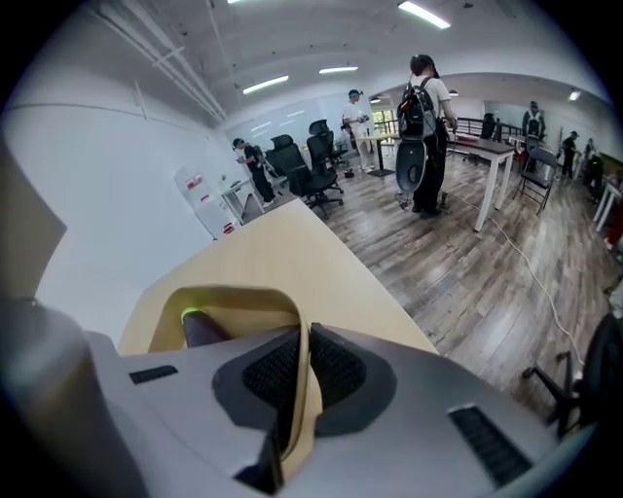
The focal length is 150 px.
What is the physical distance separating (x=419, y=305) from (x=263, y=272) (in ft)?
3.003

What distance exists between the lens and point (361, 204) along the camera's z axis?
181.8 cm

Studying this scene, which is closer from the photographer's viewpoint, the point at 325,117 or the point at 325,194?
the point at 325,194

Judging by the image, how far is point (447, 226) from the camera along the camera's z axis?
1.074 m

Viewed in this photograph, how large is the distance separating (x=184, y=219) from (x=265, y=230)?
1294mm

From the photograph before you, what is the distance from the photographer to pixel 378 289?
19.6 centimetres

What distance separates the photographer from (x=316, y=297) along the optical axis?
0.218 m

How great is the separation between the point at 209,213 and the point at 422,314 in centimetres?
206.8

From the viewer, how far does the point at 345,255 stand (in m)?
0.267

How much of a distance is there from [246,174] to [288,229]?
4.486 m

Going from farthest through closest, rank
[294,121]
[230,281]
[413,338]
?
[294,121] → [230,281] → [413,338]

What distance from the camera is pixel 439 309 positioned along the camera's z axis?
665mm

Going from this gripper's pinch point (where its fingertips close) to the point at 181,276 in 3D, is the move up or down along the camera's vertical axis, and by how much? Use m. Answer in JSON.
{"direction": "down", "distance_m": 0.042}

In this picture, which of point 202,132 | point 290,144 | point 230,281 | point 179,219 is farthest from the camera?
point 202,132

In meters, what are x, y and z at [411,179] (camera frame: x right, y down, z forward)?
(0.844, -0.602, 1.027)

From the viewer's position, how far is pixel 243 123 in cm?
307.2

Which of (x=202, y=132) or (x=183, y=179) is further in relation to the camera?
(x=202, y=132)

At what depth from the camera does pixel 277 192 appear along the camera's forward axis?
133.85 inches

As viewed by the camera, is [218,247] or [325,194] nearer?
[218,247]

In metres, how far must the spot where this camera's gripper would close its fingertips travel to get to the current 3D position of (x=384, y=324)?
0.115

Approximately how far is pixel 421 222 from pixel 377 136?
177.1 cm

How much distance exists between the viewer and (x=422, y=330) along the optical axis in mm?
635

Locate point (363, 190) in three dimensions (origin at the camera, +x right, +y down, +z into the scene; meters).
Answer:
(0.820, -0.951, 2.136)

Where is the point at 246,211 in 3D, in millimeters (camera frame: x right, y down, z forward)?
(-1535, -931, 3264)

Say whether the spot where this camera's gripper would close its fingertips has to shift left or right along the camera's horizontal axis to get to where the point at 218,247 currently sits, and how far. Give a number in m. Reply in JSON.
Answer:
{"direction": "left", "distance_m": 0.329}

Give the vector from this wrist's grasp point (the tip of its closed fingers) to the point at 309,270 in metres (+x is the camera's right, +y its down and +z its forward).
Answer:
(0.003, -0.016, 0.158)

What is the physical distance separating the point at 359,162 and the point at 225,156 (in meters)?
3.708
